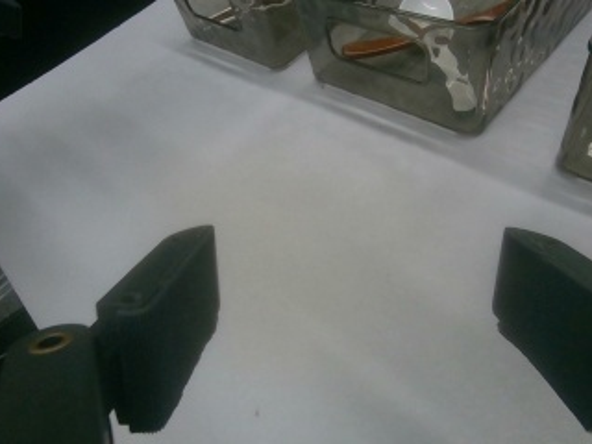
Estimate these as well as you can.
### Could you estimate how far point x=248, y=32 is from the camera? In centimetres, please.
34.6 centimetres.

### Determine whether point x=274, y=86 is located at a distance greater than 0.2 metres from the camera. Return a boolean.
True

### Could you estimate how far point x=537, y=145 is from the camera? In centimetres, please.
23.6 centimetres.

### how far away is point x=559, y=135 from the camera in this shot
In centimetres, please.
23.6 centimetres.

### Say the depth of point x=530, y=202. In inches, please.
8.5 inches.

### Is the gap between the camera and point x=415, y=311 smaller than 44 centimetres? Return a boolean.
True

